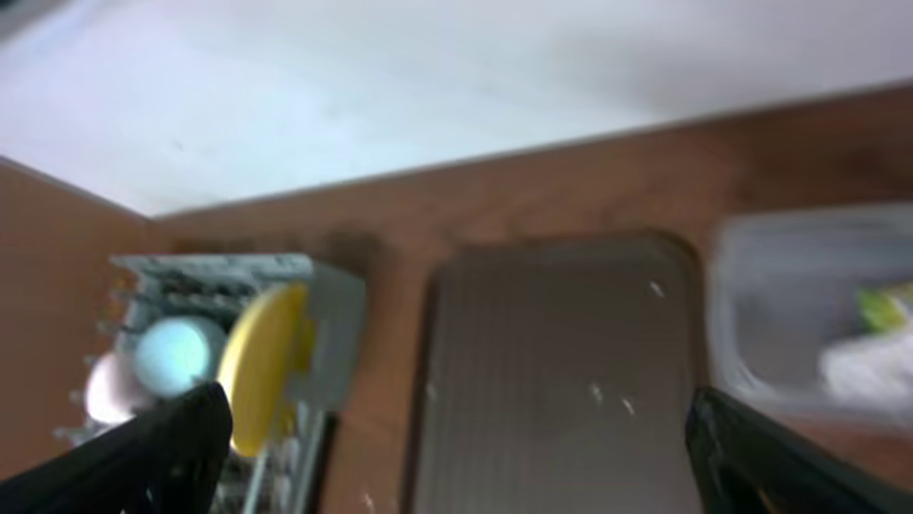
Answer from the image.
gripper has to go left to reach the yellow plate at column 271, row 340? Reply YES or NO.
YES

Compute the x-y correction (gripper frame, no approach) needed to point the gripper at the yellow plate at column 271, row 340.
left by 0.186 metres, down by 0.202 metres

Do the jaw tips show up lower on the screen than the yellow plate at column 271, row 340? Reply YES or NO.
YES

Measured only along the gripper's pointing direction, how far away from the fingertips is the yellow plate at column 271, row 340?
~0.318 metres

